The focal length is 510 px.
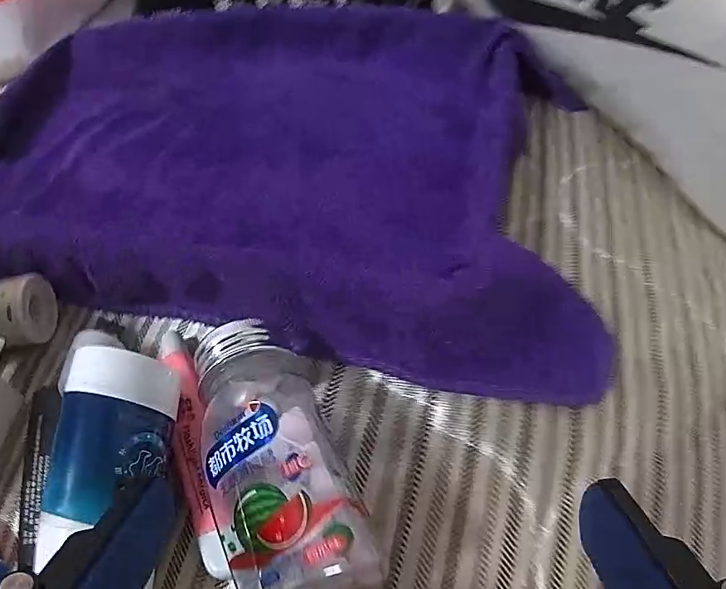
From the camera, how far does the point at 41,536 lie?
4.17 inches

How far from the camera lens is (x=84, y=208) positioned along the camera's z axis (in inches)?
8.99

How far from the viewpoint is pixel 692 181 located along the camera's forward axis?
19.7 centimetres

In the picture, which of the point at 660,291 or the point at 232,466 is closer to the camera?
the point at 232,466

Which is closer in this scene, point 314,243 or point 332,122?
point 314,243

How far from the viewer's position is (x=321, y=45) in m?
0.286

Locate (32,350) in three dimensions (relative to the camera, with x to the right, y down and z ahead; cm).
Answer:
(-14.1, 2.1, 18.4)

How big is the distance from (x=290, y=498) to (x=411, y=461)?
0.051 metres

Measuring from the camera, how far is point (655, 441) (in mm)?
144

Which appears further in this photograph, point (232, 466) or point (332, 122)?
point (332, 122)

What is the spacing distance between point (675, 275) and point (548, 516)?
11.8 centimetres

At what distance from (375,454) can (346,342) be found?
0.037 metres

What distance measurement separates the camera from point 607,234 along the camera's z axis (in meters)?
0.201

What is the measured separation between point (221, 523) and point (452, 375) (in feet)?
0.268

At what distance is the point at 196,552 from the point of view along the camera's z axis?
0.133 m

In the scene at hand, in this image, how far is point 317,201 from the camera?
21.4 cm

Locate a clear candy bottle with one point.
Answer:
[283, 485]

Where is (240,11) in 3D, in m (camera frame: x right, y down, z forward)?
(-0.080, -0.186, 0.289)
